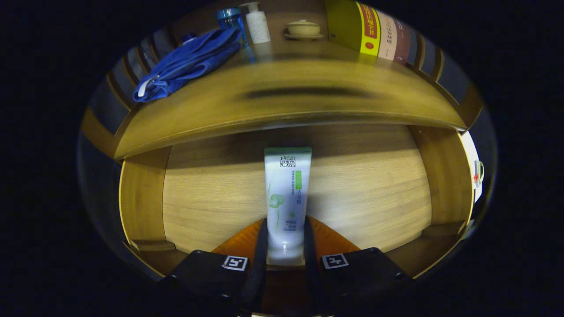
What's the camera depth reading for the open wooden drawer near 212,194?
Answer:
18.6 cm
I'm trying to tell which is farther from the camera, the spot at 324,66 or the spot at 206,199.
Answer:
the spot at 206,199
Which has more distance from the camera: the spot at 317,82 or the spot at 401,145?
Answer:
the spot at 401,145
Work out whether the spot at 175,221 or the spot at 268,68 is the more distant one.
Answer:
the spot at 175,221
